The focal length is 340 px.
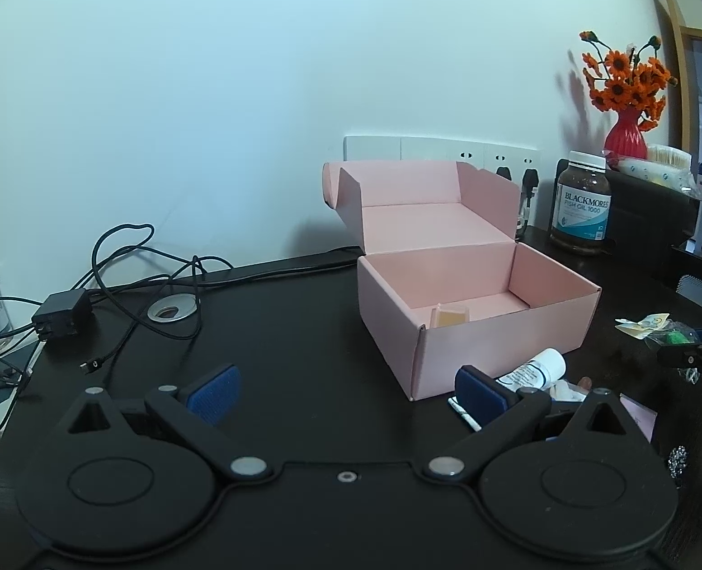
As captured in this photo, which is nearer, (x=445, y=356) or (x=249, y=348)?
(x=445, y=356)

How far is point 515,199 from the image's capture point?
31.8cm

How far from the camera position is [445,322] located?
285 millimetres

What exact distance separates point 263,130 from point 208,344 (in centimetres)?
27.6

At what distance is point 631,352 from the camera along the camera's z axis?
233 millimetres

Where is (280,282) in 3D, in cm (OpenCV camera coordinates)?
(-8.0, -0.3, 37.9)

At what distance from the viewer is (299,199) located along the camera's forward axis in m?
0.44

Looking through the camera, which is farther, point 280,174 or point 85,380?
point 280,174

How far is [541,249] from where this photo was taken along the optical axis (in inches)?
19.27

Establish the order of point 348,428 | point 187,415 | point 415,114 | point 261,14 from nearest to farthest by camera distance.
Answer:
point 187,415 < point 348,428 < point 261,14 < point 415,114

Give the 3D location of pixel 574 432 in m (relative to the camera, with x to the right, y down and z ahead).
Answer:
(0.052, 0.034, 0.061)

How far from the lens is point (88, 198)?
12.69 inches

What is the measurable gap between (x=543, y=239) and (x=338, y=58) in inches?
17.63

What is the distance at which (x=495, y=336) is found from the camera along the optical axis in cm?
20.0

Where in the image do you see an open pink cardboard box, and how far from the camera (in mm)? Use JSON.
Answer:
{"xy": [478, 328], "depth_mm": 192}

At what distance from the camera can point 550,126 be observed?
0.57 meters

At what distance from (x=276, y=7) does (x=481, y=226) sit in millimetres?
385

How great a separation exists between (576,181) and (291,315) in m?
0.47
